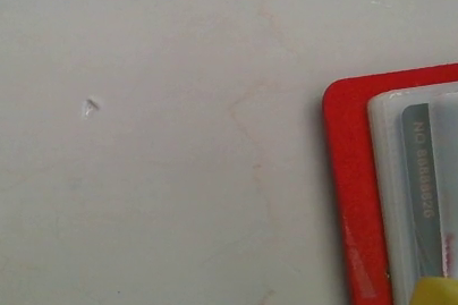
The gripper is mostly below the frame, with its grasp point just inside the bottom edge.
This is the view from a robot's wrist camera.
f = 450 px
1. My fingers vs the dark grey VIP credit card at (414, 119): how far apart, left to right? [centimeters]
6.3 centimetres right
2. does the gripper's pointing line pass within 3 centimetres of the red card at (346, 98)
Reply YES or NO.
NO
3. What is the forward (approach-axis) distance from the jaw tips to the dark grey VIP credit card at (414, 119)? [centimeters]
4.4 centimetres
4. Is the red card at (346, 98) beyond where the jaws end up after a 2 centimetres advance along their pointing direction? Reply YES or NO.
YES
